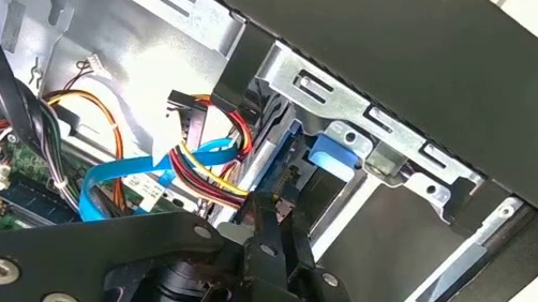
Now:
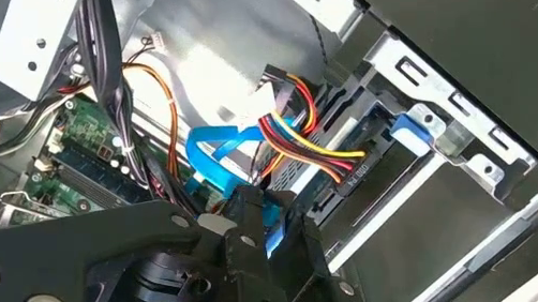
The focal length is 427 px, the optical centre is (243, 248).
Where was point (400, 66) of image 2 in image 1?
[299, 82]
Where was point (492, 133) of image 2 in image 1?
[423, 150]
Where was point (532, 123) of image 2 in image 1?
[466, 136]
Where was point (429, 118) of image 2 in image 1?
[351, 136]
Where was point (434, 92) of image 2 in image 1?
[345, 108]
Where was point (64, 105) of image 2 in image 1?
[6, 139]
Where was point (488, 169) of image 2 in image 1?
[430, 189]
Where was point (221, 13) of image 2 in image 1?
[158, 28]
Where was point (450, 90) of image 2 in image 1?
[364, 104]
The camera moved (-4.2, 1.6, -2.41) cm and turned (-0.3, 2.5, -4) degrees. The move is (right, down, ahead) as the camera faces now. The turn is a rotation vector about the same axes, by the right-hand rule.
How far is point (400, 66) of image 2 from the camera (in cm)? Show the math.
Same point in image 1: (299, 82)
Lens distortion: small
Corrected for the turn = (299, 82) rotated by (0.3, -2.5, 4) degrees = (292, 84)
Disparity in x = 292 - 400 = -108 px
Pixels from centre = 292 - 243 = 49 px
Depth = (focal length * move right - pixels from centre * move ahead) / disparity = (427 * (-4.2) - 49 * (-2.41)) / (-108) = (-1793.4 - (-118.09)) / (-108) = -1675.31 / (-108) = 15.5 cm
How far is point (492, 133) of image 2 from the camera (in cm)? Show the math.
Same point in image 1: (423, 150)
Lens distortion: small
Corrected for the turn = (423, 150) rotated by (0.3, -2.5, 4) degrees = (408, 161)
Disparity in x = 408 - 492 = -84 px
Pixels from centre = 408 - 243 = 165 px
Depth = (focal length * move right - pixels from centre * move ahead) / disparity = (427 * (-4.2) - 165 * (-2.41)) / (-84) = (-1793.4 - (-397.65)) / (-84) = -1395.75 / (-84) = 16.6 cm
